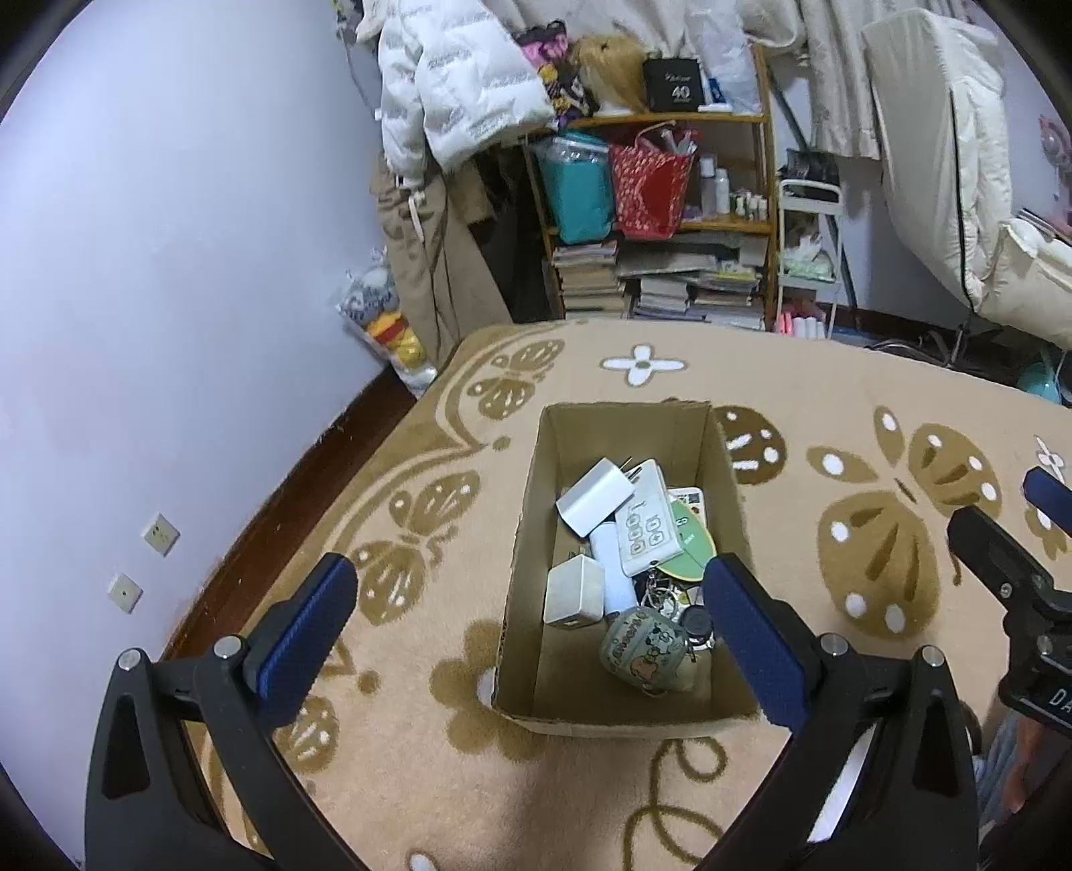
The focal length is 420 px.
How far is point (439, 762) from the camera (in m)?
0.238
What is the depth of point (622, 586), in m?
0.298
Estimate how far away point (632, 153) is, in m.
0.819
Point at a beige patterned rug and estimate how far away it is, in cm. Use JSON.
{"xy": [857, 451], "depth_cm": 35.5}
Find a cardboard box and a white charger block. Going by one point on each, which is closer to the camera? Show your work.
Cardboard box: pixel (553, 685), depth ≈ 27.2 cm
White charger block: pixel (604, 488), depth ≈ 33.1 cm
Compare the depths: 27.2 < 33.1
Closer: cardboard box
